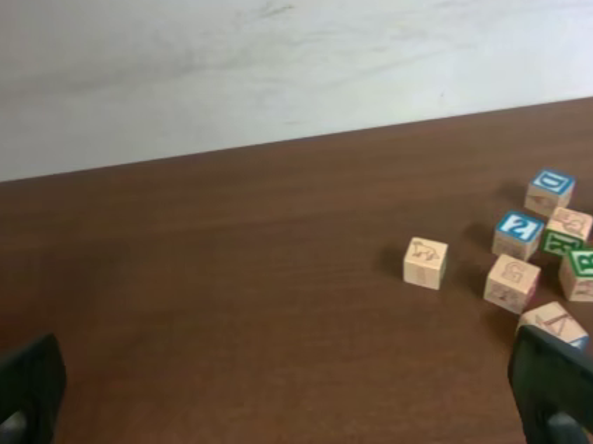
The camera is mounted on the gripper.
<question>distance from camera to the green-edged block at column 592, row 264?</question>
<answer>352 mm</answer>
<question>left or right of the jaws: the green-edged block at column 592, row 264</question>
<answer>Right</answer>
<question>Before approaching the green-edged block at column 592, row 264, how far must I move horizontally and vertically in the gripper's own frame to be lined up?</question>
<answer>236 mm right, 132 mm down</answer>
